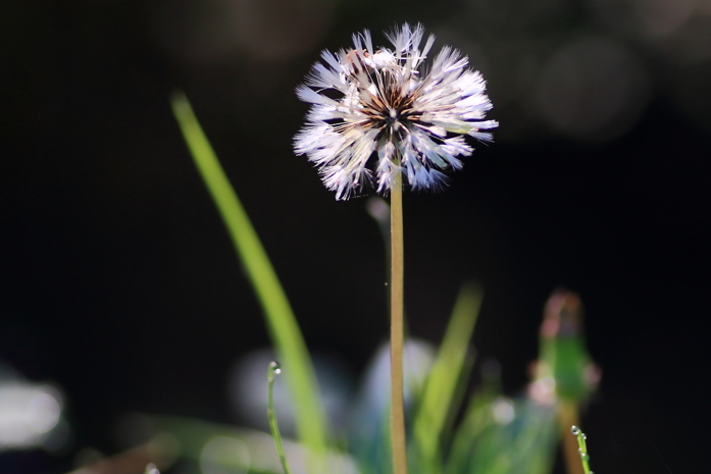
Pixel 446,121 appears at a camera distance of 266 mm.
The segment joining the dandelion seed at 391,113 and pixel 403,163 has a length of 10 mm.
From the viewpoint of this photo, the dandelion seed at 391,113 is 270 mm away.
